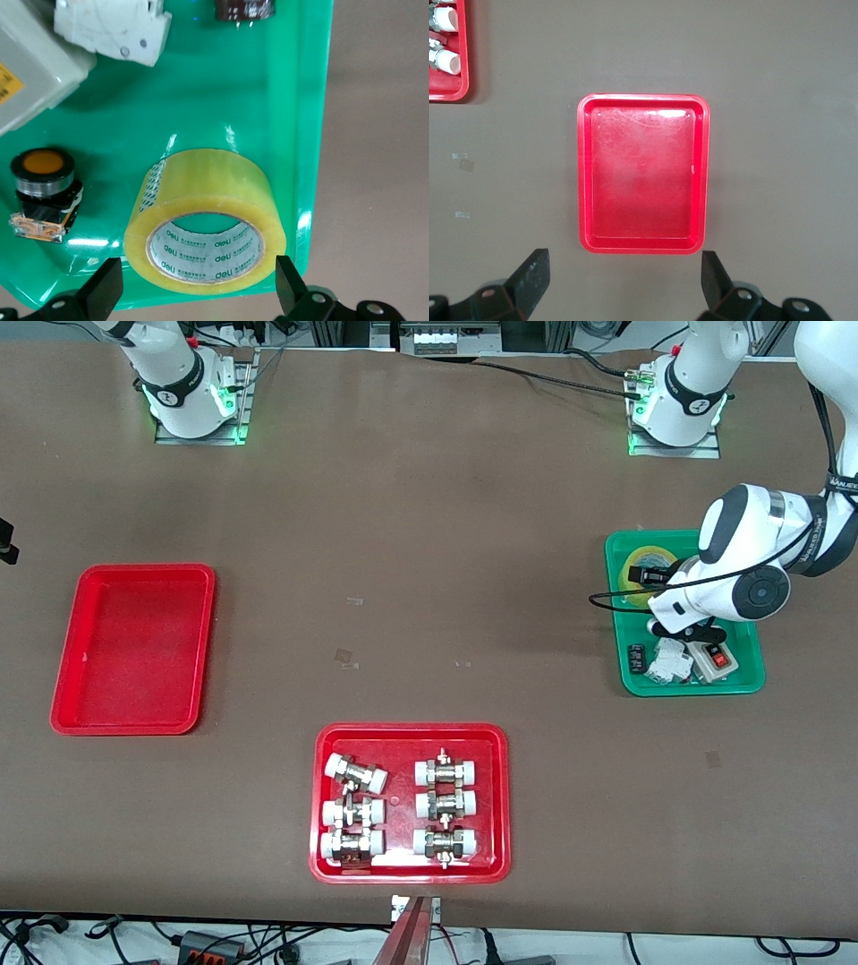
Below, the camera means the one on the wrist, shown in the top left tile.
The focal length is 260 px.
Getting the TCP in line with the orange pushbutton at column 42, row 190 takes 96 mm to the left and 46 mm up.
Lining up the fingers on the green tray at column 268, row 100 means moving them 43 mm to the right and 101 mm up.
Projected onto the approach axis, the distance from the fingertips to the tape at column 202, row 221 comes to 60 mm.
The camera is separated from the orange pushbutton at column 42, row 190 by 158 mm.
